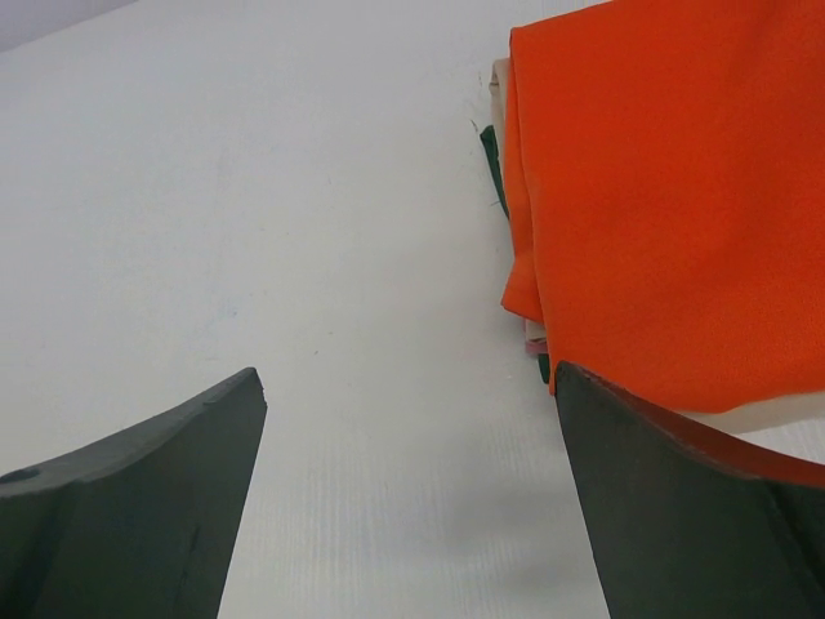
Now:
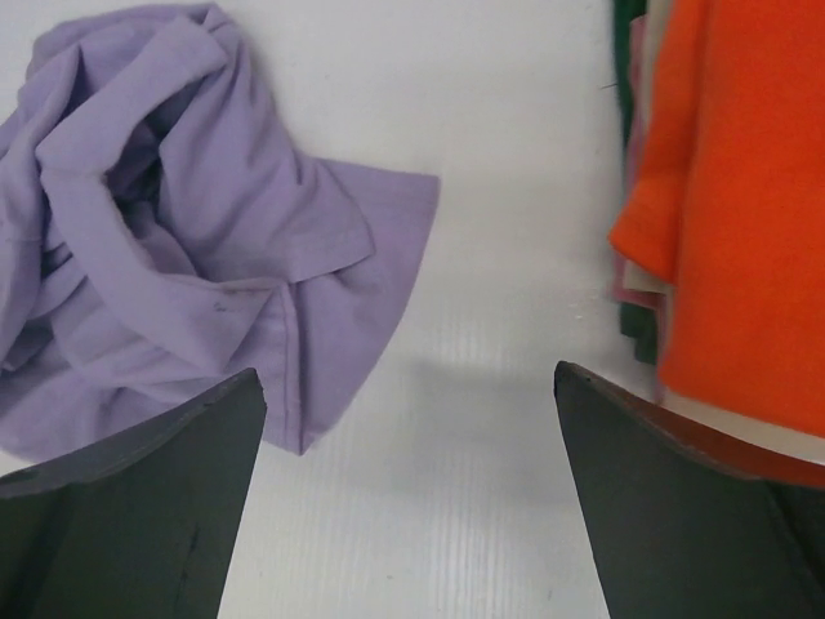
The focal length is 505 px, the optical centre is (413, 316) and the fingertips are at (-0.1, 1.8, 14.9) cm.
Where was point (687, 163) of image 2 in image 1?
[531, 236]
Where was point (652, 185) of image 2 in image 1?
[521, 259]
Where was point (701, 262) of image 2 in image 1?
[551, 298]
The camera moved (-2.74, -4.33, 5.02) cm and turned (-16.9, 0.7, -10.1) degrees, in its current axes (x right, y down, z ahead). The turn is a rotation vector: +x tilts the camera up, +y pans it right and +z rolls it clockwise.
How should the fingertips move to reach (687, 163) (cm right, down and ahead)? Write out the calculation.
Same point in image 1: (531, 236)
Lens distortion: small
Corrected for the turn = (531, 236) rotated by (16.9, -0.7, 10.1) degrees = (562, 97)
Parallax in x = 562 − 687 = -125 px
Pixels from centre = 562 − 413 = 149 px
Depth = (focal length × move right − pixels from centre × move ahead) ÷ parallax = (505 × (-2.74) − 149 × 5.02) ÷ (-125) = (-1383.7 − 747.98) ÷ (-125) = -2131.68 ÷ (-125) = 17.1 cm
Right of the camera = (x − centre x) × depth ÷ focal length = (687 − 413) × 17.1 ÷ 505 = 9.3 cm
Down from the camera = (y − centre y) × depth ÷ focal length = (163 − 316) × 17.1 ÷ 505 = -5.2 cm
Offset = (right, down, depth) − fingertips = (9.3, -5.2, 17.1) − (-0.1, 1.8, 14.9) = (9.4, -7.0, 2.2) cm
Between the fingers? no
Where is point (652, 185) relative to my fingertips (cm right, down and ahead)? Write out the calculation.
Same point in image 1: (521, 259)
Lens distortion: small
Corrected for the turn = (521, 259) rotated by (16.9, -0.7, 10.1) degrees = (545, 121)
Parallax in x = 545 − 652 = -107 px
Pixels from centre = 545 − 413 = 132 px
Depth = (focal length × move right − pixels from centre × move ahead) ÷ parallax = (505 × (-2.74) − 132 × 5.02) ÷ (-107) = (-1383.7 − 662.64) ÷ (-107) = -2046.34 ÷ (-107) = 19.1 cm
Right of the camera = (x − centre x) × depth ÷ focal length = (652 − 413) × 19.1 ÷ 505 = 9.0 cm
Down from the camera = (y − centre y) × depth ÷ focal length = (185 − 316) × 19.1 ÷ 505 = -5.0 cm
Offset = (right, down, depth) − fingertips = (9.0, -5.0, 19.1) − (-0.1, 1.8, 14.9) = (9.1, -6.8, 4.2) cm
Between the fingers? no
